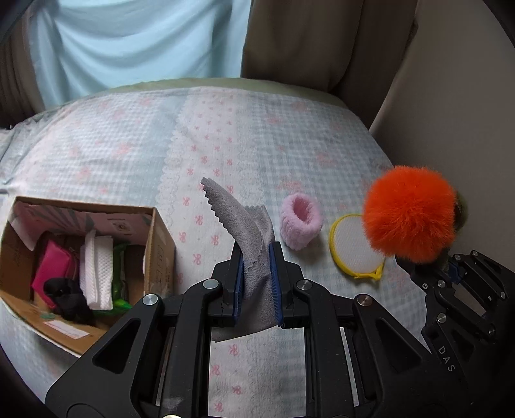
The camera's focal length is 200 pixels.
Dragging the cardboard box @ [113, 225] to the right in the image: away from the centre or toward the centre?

Toward the centre

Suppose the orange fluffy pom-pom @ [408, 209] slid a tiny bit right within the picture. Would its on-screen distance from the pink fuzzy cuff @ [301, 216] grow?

Yes

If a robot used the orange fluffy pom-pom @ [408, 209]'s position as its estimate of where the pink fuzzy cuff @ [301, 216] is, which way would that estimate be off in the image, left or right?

Right

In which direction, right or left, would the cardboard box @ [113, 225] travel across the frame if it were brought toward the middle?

Right

